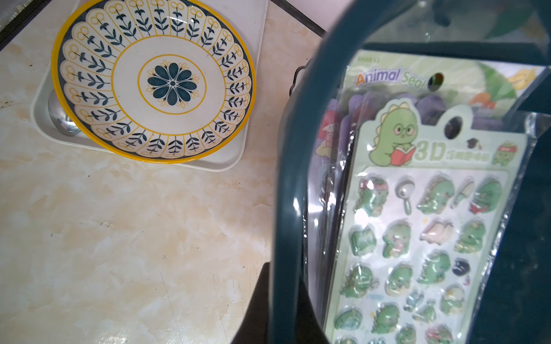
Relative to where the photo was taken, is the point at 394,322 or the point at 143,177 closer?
the point at 394,322

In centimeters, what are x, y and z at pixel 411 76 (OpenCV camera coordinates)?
(6.4, -4.1, 9.2)

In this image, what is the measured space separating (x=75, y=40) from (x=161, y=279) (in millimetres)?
257

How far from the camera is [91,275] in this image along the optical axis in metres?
0.20

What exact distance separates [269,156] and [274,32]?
20.0 centimetres

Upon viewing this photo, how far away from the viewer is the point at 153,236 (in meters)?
0.22

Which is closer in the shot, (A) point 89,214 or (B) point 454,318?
(B) point 454,318

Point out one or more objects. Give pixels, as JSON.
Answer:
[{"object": "storage box", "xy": [291, 149]}]

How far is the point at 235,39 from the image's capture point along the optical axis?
0.26 metres

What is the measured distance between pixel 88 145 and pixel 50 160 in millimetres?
36

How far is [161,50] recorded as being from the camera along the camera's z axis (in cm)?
24.7

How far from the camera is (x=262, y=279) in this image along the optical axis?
8.1cm

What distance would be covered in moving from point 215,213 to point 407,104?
0.735 ft

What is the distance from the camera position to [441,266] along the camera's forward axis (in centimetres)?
10.9

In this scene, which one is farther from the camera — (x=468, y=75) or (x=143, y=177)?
(x=143, y=177)

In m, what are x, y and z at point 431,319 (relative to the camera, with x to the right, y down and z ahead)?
(0.094, 0.087, 0.117)

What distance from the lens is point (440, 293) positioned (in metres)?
0.11

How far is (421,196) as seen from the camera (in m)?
0.10
